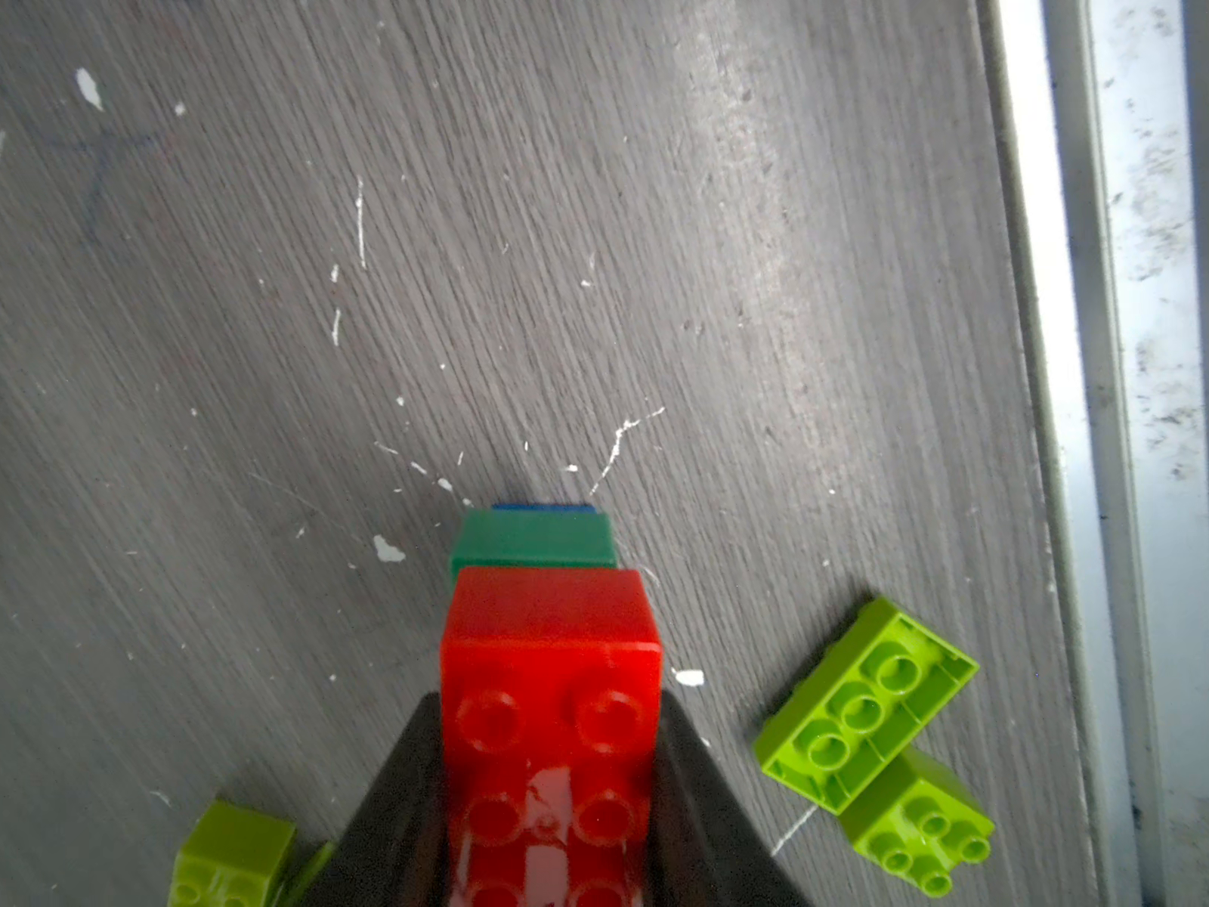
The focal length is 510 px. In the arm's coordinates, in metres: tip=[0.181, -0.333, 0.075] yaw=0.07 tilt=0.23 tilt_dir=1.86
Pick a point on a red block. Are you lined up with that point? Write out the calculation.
Red block: pixel (545, 611)
Spot straight below the gripper: (538, 723)
Gap right in the image ≈ 0.001 m
Gap up in the image ≈ 0.031 m
Image right, in the arm's axes = (cos(yaw), sin(yaw)) = (cos(0.07), sin(0.07)) = (0.998, 0.070)
Image up, in the arm's axes = (-sin(yaw), cos(yaw)) = (-0.070, 0.998)
Move = gap right * image right + gap up * image up = 0.001 * (0.998, 0.070) + 0.031 * (-0.070, 0.998) = (-0.001, 0.031) m
Target = tip + move = (0.181, -0.333) + (-0.001, 0.031) = (0.180, -0.302) m
Length of the move = sqrt((-0.001)^2 + 0.031^2) = 0.031 m
Lined up (within 0.02 m)? 0.031 >= 0.02, so no
